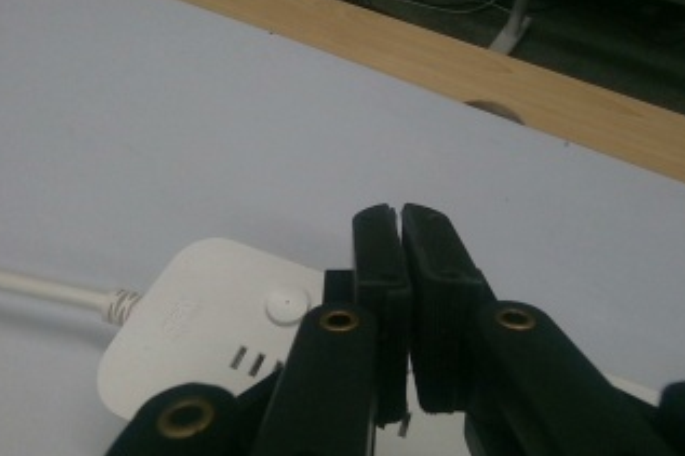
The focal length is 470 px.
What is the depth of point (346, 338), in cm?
6.6
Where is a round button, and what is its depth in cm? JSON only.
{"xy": [290, 299], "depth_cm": 15.7}
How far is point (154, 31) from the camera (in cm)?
30.3
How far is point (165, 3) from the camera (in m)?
0.322
